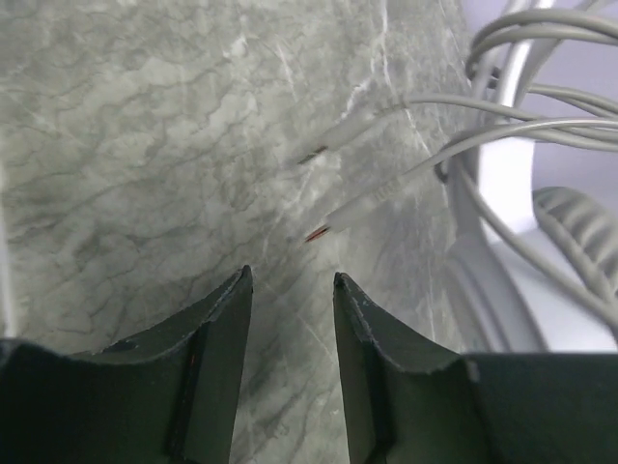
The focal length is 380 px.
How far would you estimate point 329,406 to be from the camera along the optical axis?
7.34 inches

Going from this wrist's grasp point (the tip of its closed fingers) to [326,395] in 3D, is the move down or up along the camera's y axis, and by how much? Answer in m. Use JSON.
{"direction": "down", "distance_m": 0.062}

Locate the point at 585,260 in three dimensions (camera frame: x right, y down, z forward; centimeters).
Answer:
(8.6, 0.8, 11.5)

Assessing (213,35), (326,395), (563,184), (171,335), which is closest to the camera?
(171,335)

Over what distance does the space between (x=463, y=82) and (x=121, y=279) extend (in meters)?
0.340

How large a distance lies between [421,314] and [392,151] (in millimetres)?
111

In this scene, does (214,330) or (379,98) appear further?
(379,98)

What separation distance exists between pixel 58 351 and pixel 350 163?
0.535 feet

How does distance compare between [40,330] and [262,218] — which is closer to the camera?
[40,330]

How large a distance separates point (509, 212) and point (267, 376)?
116 mm

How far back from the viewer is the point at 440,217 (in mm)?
286

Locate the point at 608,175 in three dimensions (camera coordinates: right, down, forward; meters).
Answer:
(0.333, -0.065, 0.414)

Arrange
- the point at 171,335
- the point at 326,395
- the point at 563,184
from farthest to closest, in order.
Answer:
the point at 563,184
the point at 326,395
the point at 171,335

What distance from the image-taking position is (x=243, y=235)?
0.162 metres

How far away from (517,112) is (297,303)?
118 mm

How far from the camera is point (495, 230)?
126mm

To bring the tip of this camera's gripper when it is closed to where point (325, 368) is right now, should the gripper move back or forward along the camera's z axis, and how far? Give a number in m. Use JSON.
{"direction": "forward", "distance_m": 0.038}

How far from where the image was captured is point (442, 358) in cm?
6.8

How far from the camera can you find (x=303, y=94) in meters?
0.197

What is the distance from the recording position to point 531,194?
0.420 feet

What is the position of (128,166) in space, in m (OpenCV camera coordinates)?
(-0.063, -0.024, 0.132)

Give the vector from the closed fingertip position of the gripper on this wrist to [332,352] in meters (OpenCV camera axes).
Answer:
(0.019, 0.042, 0.043)

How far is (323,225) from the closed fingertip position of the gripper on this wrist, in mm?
53

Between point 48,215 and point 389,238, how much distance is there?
0.180 m

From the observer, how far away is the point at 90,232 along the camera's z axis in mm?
121

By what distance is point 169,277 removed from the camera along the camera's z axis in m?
0.138

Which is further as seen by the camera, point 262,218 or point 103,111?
point 262,218
